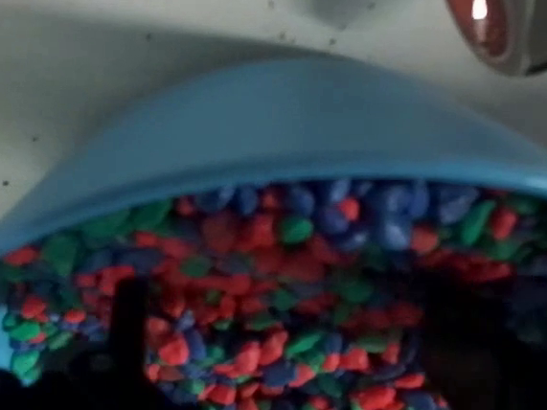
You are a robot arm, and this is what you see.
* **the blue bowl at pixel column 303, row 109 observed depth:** 11.3 cm.
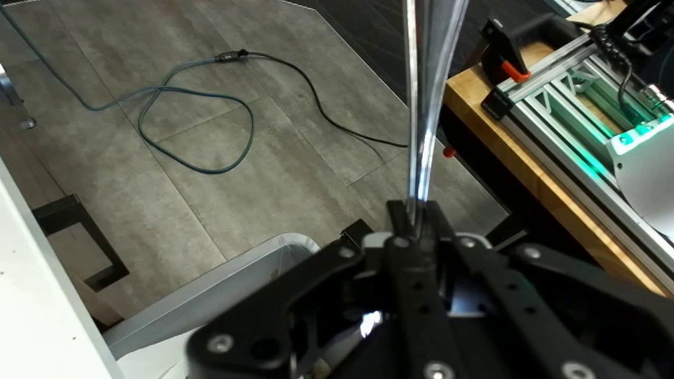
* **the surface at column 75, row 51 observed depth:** 132.8 cm.
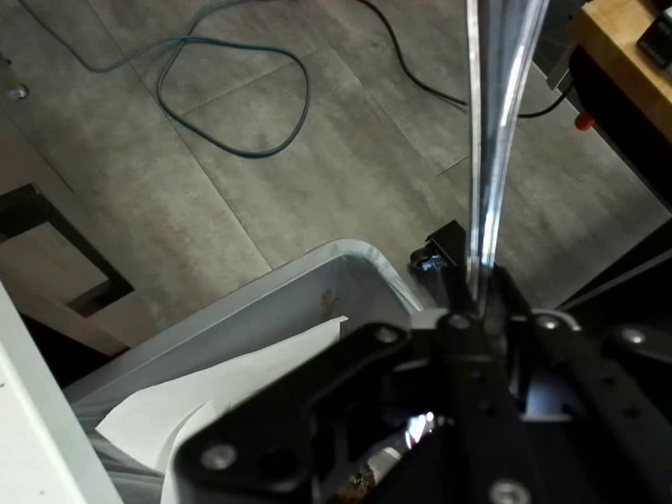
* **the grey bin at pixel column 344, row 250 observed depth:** 58.2 cm.
